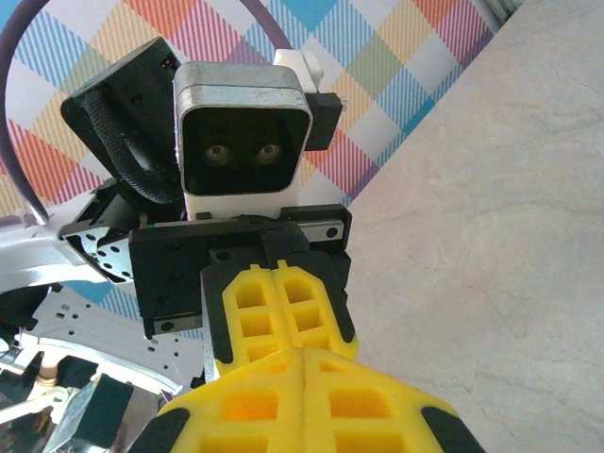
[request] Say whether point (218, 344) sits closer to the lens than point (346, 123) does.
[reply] yes
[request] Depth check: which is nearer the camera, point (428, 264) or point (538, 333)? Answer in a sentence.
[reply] Weighing point (428, 264) against point (538, 333) for camera distance, the nearer is point (538, 333).
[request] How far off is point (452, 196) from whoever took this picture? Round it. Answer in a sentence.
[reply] Point (452, 196) has a depth from the camera of 52 centimetres.
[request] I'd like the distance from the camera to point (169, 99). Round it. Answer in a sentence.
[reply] The estimated depth of point (169, 99) from the camera is 19 centimetres.
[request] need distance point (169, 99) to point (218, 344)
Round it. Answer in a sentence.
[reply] As the crow flies, point (169, 99) to point (218, 344) is 13 centimetres.
